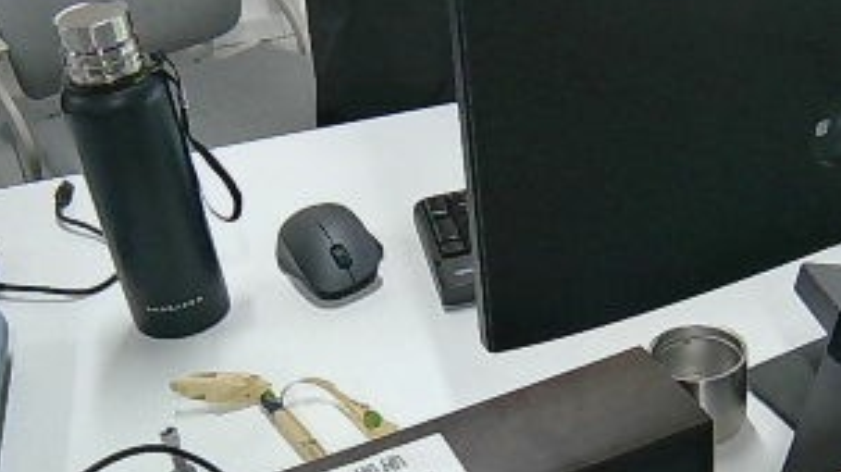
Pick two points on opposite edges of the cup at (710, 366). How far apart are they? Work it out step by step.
Physical span ≈ 6.1 cm
Opposite edges: (681, 328), (745, 412)
Span in pixels = √((745 − 681)² + (412 − 328)²) = 106 px
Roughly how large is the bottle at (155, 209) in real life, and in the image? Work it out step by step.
Physical span ≈ 22.8 cm
Opposite edges: (89, 2), (194, 330)
Span in pixels = √((194 − 89)² + (330 − 2)²) = 344 px
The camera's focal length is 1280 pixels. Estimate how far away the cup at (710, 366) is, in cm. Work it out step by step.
Distance = focal length × physical span ÷ span in pixels = 1280 × 6.1 ÷ 106 = 73.7 cm
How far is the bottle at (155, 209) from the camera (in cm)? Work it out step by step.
Distance = focal length × physical span ÷ span in pixels = 1280 × 22.8 ÷ 344 = 84.8 cm
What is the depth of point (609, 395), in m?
0.693
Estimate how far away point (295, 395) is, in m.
0.838
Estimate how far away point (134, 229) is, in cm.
86.4
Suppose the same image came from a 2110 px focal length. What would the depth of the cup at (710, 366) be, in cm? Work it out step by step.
Distance = focal length × physical span ÷ span in pixels = 2110 × 6.1 ÷ 106 = 121.4 cm
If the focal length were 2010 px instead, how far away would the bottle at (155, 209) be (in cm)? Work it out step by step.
Distance = focal length × physical span ÷ span in pixels = 2010 × 22.8 ÷ 344 = 133.2 cm
